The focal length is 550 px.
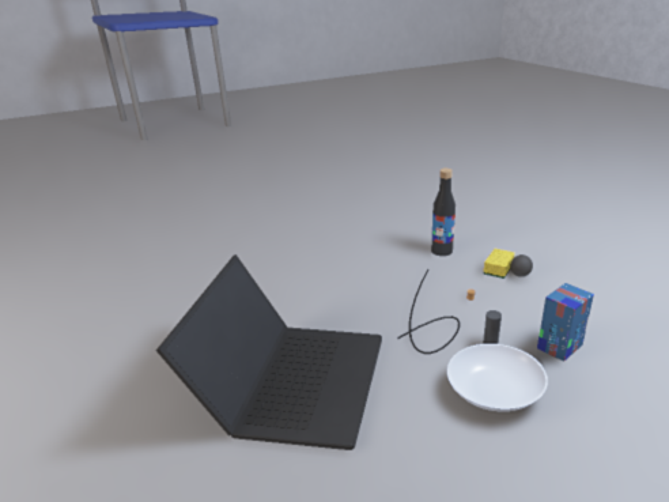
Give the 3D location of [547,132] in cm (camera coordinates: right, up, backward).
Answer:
(97.3, 53.9, -247.2)

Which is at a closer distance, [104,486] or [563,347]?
[104,486]

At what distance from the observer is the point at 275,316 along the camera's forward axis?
117.6 cm

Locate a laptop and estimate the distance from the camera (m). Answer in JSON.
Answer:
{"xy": [269, 367], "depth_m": 1.080}

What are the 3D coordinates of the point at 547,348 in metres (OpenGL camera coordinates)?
(0.432, -0.199, -1.073)

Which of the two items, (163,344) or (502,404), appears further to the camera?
(502,404)

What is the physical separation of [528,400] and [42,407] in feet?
2.863

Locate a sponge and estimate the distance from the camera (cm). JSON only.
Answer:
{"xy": [498, 263], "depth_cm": 134.7}

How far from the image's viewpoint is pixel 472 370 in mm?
1035

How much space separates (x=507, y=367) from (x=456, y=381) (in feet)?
0.386

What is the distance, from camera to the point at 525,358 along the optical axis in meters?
1.020

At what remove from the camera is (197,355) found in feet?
3.074

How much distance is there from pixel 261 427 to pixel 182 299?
0.503 m

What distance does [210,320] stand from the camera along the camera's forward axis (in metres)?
0.997

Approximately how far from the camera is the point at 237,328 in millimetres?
1053

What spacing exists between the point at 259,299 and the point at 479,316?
484mm

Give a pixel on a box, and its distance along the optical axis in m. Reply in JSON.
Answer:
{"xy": [564, 321], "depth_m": 1.019}

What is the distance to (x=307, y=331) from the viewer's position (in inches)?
46.49

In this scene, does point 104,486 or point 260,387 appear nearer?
point 104,486

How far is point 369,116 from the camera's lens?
2.815 metres
